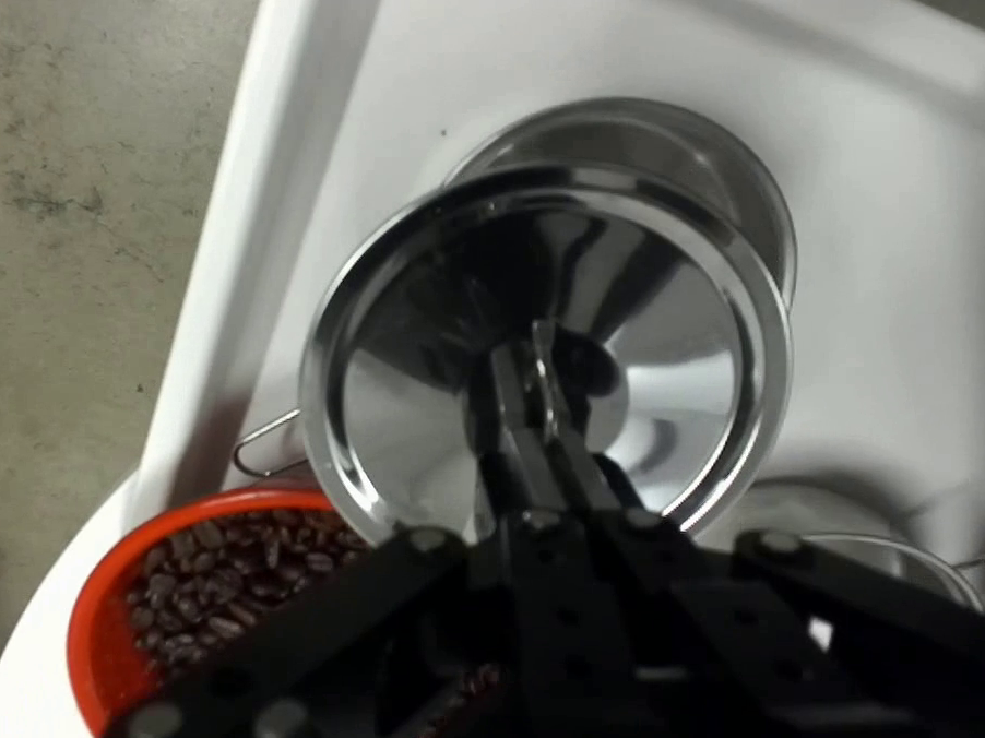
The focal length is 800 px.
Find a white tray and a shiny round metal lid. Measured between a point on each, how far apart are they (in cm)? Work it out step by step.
White tray: at (913, 127), depth ≈ 20.7 cm
Shiny round metal lid: at (583, 247), depth ≈ 17.5 cm
Offset across the image ≈ 10.0 cm
Depth offset = 20.7 - 17.5 = 3.2 cm
Distance = sqrt(offset across the image^2 + depth offset^2) = sqrt(10.0^2 + 3.2^2) = 10.5 cm
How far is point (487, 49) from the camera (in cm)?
21.1
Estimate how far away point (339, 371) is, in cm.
19.3
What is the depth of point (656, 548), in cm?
12.2
